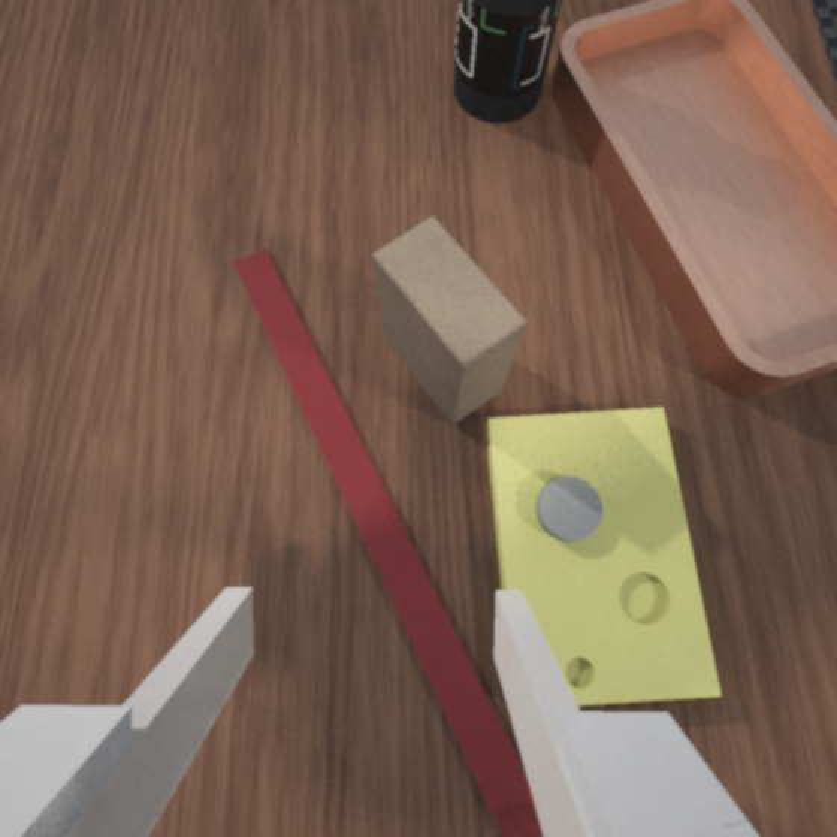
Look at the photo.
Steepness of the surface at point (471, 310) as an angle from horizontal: 0 deg
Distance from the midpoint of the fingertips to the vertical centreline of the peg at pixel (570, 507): 0.077 m
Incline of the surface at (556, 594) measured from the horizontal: 0 deg
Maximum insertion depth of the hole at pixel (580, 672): 0.004 m
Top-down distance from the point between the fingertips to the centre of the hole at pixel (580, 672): 0.070 m
